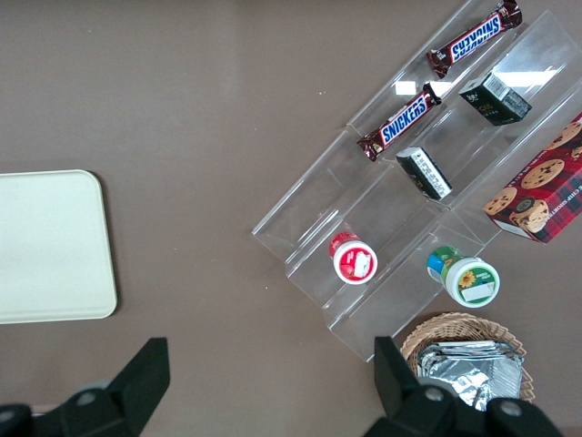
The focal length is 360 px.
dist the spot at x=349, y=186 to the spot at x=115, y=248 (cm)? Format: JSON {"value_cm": 40.2}
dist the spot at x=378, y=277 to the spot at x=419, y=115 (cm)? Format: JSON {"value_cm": 23.7}
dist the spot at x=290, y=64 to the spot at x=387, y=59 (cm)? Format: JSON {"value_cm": 15.0}
